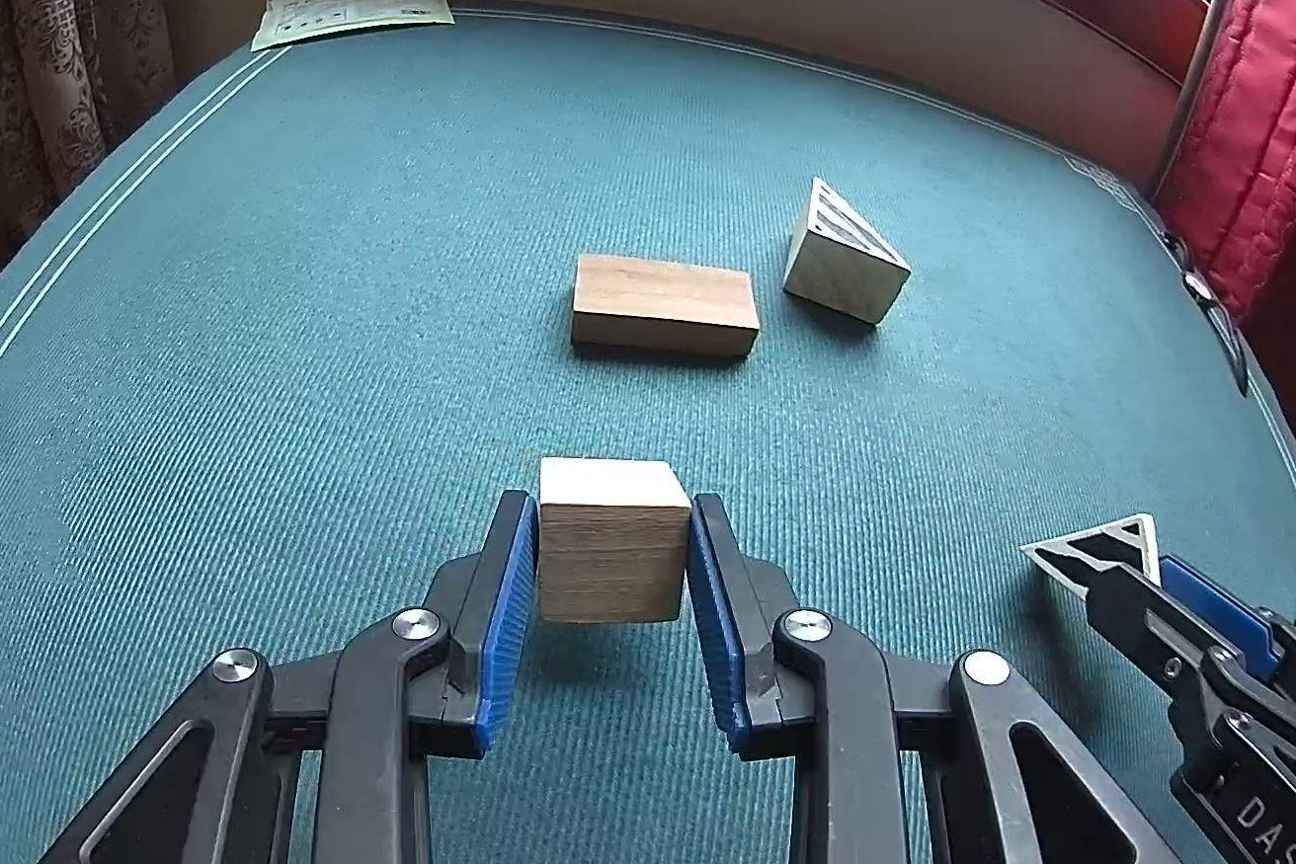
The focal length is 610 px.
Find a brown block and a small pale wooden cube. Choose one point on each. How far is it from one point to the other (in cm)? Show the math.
Brown block: at (624, 302), depth ≈ 18.7 cm
Small pale wooden cube: at (613, 520), depth ≈ 11.3 cm
Offset across the image ≈ 4.7 cm
Depth offset = 18.7 - 11.3 = 7.4 cm
Straight-line distance = √(offset across the image² + depth offset²) = √(4.7² + 7.4²) = 8.8 cm
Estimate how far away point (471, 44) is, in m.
0.351
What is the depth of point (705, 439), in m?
0.174
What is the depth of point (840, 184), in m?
0.288
